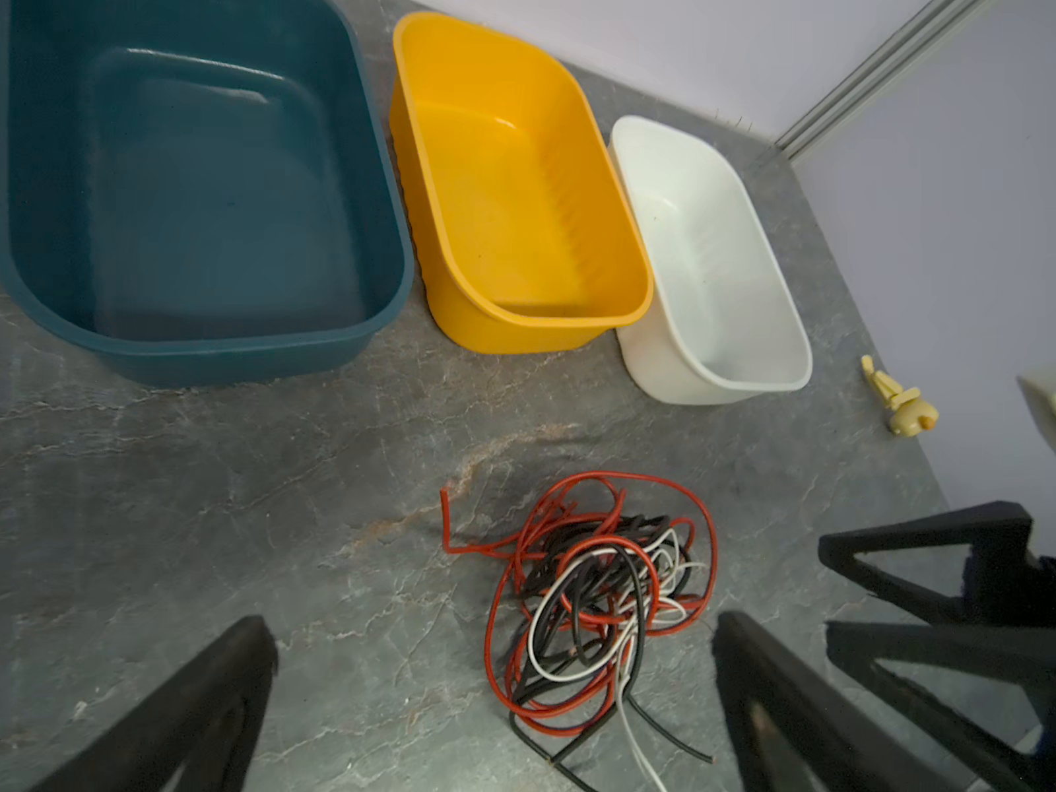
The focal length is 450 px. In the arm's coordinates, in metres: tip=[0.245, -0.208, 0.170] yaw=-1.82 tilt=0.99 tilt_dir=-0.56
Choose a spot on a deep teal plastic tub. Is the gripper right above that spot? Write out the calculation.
Deep teal plastic tub: at (200, 237)
Going straight down, the gripper lands at: (345, 633)
Offset right in the image ≈ -0.109 m
Offset up in the image ≈ 0.195 m
Image right, in the arm's axes = (cos(yaw), sin(yaw)) = (cos(-1.82), sin(-1.82)) = (-0.247, -0.969)
Image up, in the arm's axes = (-sin(yaw), cos(yaw)) = (0.969, -0.247)
Move = offset right × image right + offset up × image up = -0.109 × (-0.247, -0.969) + 0.195 × (0.969, -0.247) = (0.216, 0.057) m
Target = tip + move = (0.245, -0.208) + (0.216, 0.057) = (0.461, -0.151) m
Distance to move = √(0.216² + 0.057²) = 0.223 m
Lined up (within 0.02 m)? 0.223 ≥ 0.02, so no
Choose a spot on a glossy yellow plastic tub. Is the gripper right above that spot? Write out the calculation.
Glossy yellow plastic tub: at (521, 218)
Going straight down, the gripper lands at: (345, 633)
Offset right in the image ≈ 0.106 m
Offset up in the image ≈ 0.291 m
Image right, in the arm's axes = (cos(yaw), sin(yaw)) = (cos(-1.82), sin(-1.82)) = (-0.247, -0.969)
Image up, in the arm's axes = (-sin(yaw), cos(yaw)) = (0.969, -0.247)
Move = offset right × image right + offset up × image up = 0.106 × (-0.247, -0.969) + 0.291 × (0.969, -0.247) = (0.256, -0.175) m
Target = tip + move = (0.245, -0.208) + (0.256, -0.175) = (0.501, -0.383) m
Distance to move = √(0.256² + (-0.175)²) = 0.310 m
Lined up (within 0.02 m)? 0.310 ≥ 0.02, so no
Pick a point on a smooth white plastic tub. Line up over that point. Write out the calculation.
Smooth white plastic tub: at (719, 344)
Going straight down, the gripper lands at: (345, 633)
Offset right in the image ≈ 0.323 m
Offset up in the image ≈ 0.229 m
Image right, in the arm's axes = (cos(yaw), sin(yaw)) = (cos(-1.82), sin(-1.82)) = (-0.247, -0.969)
Image up, in the arm's axes = (-sin(yaw), cos(yaw)) = (0.969, -0.247)
Move = offset right × image right + offset up × image up = 0.323 × (-0.247, -0.969) + 0.229 × (0.969, -0.247) = (0.142, -0.370) m
Target = tip + move = (0.245, -0.208) + (0.142, -0.370) = (0.387, -0.578) m
Distance to move = √(0.142² + (-0.370)²) = 0.396 m
Lined up already (within 0.02 m)? 0.396 ≥ 0.02, so no
